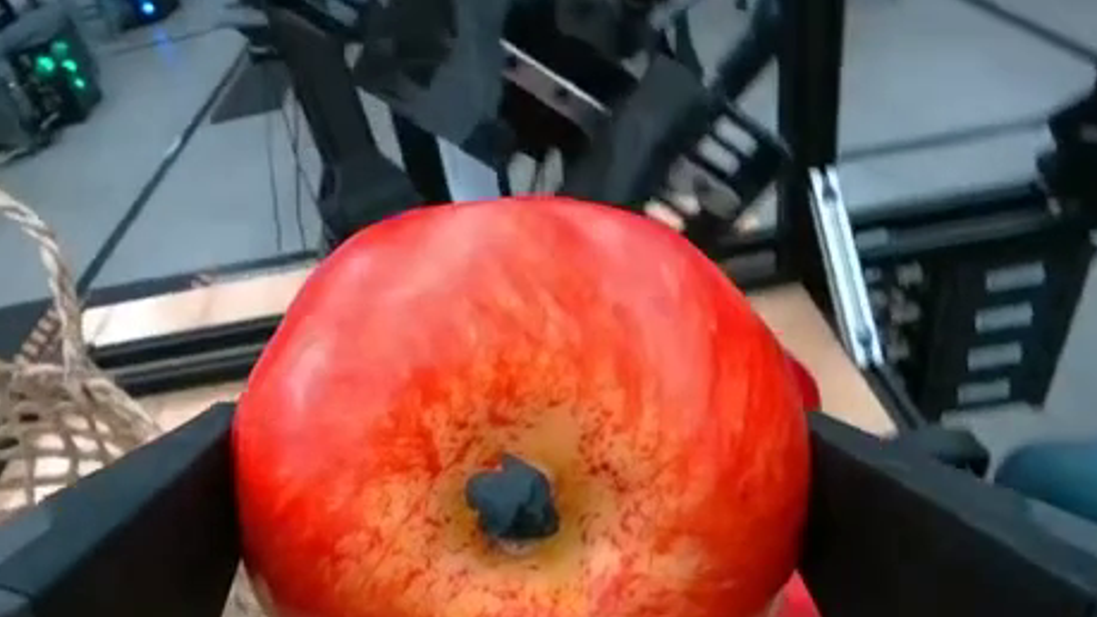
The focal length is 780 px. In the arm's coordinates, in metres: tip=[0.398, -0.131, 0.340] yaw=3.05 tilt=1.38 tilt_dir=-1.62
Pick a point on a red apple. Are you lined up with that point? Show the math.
Red apple: at (522, 426)
Where the gripper would land if it went straight down: (517, 448)
Offset right in the image ≈ 0.003 m
Offset up in the image ≈ -0.019 m (as if seen from straight overhead; perspective puts the point's pixel above the landing spot)
Image right, in the arm's axes = (cos(yaw), sin(yaw)) = (cos(3.05), sin(3.05)) = (-0.996, 0.091)
Image up, in the arm's axes = (-sin(yaw), cos(yaw)) = (-0.091, -0.996)
Move = offset right × image right + offset up × image up = 0.003 × (-0.996, 0.091) + (-0.019) × (-0.091, -0.996) = (-0.001, 0.019) m
Target = tip + move = (0.398, -0.131) + (-0.001, 0.019) = (0.397, -0.112) m
Length of the move = √((-0.001)² + 0.019²) = 0.019 m
Lined up (within 0.02 m)? 0.019 < 0.02, so yes
